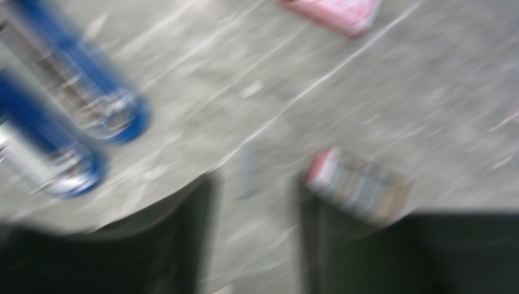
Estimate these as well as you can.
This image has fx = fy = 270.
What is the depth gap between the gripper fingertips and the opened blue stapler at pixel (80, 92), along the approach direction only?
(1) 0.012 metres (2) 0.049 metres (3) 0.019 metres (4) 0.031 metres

(2)

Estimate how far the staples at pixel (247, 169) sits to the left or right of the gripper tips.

Left: 0.007 metres.

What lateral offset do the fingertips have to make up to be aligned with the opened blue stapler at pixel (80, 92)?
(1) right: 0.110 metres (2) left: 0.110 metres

(2)

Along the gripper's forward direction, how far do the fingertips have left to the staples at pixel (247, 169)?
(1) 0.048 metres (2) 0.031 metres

(2)

